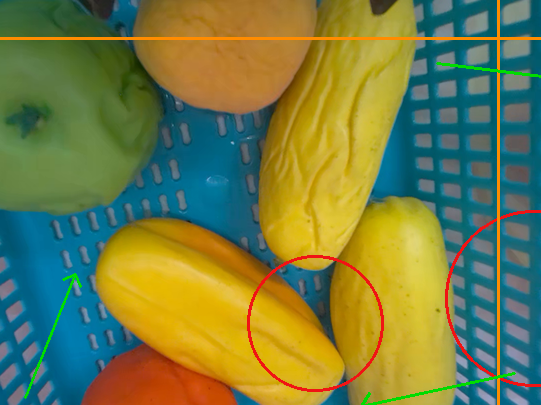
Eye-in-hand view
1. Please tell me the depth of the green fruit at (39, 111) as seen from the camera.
8.5 cm
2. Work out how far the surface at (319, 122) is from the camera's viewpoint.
12.6 cm
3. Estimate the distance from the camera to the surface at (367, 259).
15.0 cm
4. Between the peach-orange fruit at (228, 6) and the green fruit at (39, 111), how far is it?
5.7 cm
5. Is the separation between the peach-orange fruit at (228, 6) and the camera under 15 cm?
yes
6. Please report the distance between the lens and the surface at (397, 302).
14.7 cm
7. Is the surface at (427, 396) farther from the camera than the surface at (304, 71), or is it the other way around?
the surface at (427, 396)
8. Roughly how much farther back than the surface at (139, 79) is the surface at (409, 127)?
5.9 cm
